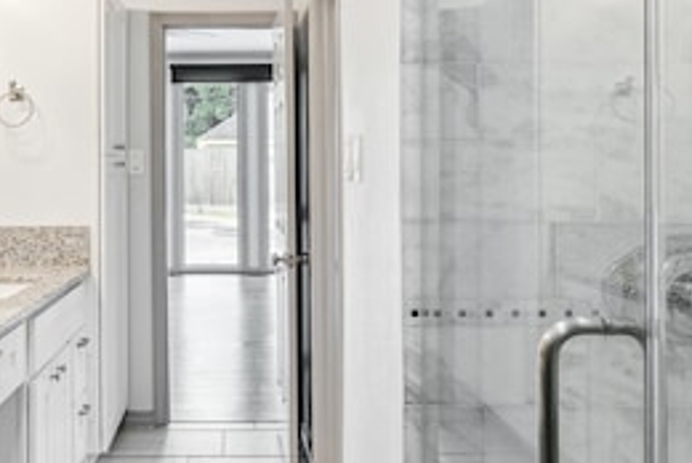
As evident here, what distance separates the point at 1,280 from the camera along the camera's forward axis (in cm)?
318

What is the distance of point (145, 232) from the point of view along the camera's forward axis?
13.9ft

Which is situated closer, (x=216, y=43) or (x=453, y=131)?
(x=453, y=131)

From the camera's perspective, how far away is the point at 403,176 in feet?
5.71

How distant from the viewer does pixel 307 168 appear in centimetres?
361

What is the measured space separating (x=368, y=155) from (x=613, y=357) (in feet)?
3.81

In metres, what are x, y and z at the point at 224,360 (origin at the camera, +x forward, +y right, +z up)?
(5.81, -0.80, -0.84)

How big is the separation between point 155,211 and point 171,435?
1063 millimetres

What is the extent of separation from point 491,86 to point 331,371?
2.13 meters

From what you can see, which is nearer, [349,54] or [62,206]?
[349,54]

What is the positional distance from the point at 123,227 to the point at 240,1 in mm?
1214

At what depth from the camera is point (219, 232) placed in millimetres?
10268

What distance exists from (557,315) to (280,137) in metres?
2.87

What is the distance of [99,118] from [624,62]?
279cm

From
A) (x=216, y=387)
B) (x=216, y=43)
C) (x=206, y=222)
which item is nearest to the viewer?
(x=216, y=387)

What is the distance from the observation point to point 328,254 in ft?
11.4

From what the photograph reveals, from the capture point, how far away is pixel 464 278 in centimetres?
158

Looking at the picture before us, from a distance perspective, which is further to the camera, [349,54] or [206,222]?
[206,222]

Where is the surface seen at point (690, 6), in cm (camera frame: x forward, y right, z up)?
(96, 35, 23)

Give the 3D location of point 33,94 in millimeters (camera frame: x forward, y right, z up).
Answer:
(3476, -1272, 556)

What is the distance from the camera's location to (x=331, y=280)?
135 inches

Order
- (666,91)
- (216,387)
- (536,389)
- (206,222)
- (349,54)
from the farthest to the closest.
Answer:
(206,222) → (216,387) → (349,54) → (536,389) → (666,91)

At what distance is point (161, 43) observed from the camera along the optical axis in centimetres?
421
